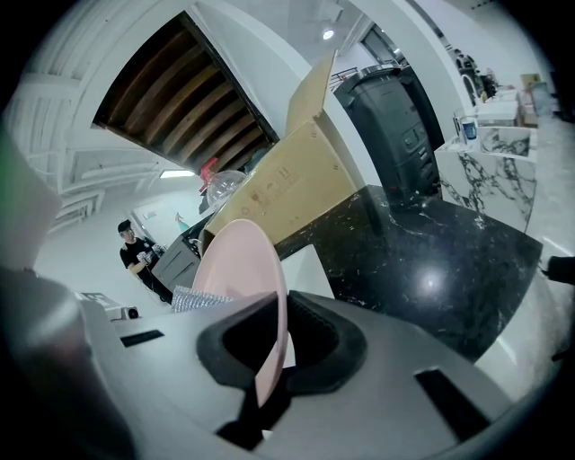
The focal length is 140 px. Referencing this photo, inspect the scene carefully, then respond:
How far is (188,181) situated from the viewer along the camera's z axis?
324.5 centimetres

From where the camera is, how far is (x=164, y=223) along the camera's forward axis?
84.65 inches

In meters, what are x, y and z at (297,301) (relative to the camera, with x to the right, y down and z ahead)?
(0.006, 0.053, 0.090)

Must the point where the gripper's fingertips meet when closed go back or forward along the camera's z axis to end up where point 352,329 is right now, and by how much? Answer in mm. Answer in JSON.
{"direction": "back", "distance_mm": 53}

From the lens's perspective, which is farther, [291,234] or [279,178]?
[291,234]

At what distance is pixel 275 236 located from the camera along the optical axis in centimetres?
51.7

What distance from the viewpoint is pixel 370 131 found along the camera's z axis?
0.599 metres

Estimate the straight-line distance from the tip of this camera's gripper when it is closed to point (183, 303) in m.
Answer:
0.128

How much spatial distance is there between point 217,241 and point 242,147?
2231 millimetres

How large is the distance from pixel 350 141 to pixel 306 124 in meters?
0.396

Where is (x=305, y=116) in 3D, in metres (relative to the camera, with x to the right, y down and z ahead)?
(0.062, -0.408, 0.417)

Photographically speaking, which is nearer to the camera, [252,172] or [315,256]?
[315,256]

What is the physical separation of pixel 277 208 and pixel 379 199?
1.054ft

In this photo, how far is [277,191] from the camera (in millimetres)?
429

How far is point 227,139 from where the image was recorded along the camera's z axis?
168.3 centimetres

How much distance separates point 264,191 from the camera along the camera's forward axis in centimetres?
42.5

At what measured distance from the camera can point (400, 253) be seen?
0.183 m

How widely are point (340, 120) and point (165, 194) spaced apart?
3620 mm

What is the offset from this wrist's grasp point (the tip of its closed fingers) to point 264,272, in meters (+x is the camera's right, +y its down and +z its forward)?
(-0.019, -0.004, 0.033)

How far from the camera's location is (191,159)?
5.382 feet

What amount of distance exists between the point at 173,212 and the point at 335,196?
3387 millimetres

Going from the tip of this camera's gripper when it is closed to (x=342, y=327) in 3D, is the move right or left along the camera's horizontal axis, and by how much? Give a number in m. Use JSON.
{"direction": "right", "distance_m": 0.034}

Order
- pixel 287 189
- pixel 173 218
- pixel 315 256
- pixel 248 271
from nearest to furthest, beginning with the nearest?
pixel 248 271
pixel 315 256
pixel 287 189
pixel 173 218

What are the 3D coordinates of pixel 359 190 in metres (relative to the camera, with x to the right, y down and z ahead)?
(0.258, -0.132, 0.455)

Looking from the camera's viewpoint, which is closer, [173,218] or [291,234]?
[291,234]

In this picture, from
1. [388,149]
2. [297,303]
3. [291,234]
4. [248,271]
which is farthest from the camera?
[388,149]

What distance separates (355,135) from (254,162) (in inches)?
39.97
